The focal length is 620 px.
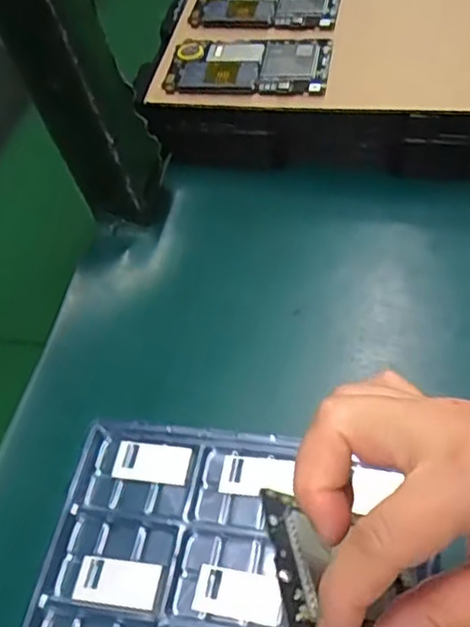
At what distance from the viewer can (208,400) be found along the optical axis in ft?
1.316

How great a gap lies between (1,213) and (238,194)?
257 millimetres

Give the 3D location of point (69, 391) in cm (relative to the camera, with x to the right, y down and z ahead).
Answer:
(-10.4, 4.9, 40.6)

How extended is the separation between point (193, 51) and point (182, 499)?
1.121ft

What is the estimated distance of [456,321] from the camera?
394 mm

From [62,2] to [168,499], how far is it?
0.275m

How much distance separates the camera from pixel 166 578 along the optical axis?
1.083ft

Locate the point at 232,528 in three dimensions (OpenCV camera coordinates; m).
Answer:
(-0.001, 0.116, 0.337)

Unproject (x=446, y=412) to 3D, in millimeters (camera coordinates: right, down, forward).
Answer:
(71, 33, 201)

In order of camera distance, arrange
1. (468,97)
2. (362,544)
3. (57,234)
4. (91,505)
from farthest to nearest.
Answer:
(468,97)
(57,234)
(91,505)
(362,544)

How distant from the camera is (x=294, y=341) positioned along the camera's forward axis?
403mm

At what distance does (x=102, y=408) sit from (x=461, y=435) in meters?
0.268

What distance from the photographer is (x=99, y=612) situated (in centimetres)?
32.6

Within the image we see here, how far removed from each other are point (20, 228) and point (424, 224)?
38.2 cm

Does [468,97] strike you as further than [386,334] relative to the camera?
Yes

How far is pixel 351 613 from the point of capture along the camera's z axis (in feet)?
0.594

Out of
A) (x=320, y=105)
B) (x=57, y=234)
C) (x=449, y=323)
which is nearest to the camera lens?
(x=449, y=323)

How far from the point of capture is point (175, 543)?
0.336m

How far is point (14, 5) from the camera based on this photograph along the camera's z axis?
32.8cm

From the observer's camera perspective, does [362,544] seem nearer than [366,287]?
Yes

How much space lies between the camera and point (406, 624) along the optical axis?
0.191 metres

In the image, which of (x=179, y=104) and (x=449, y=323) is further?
(x=179, y=104)

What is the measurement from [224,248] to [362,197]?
114 millimetres
